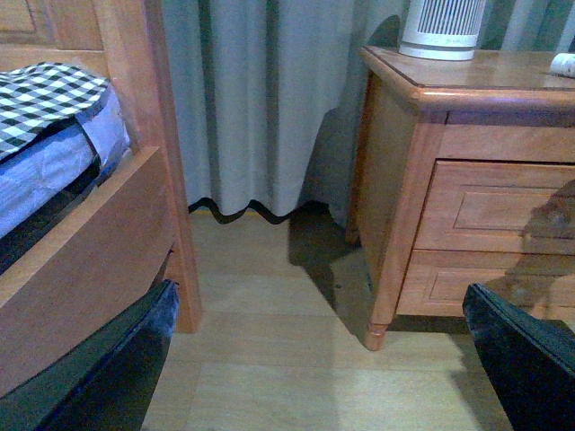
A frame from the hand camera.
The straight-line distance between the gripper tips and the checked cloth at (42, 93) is 40.2 centimetres.
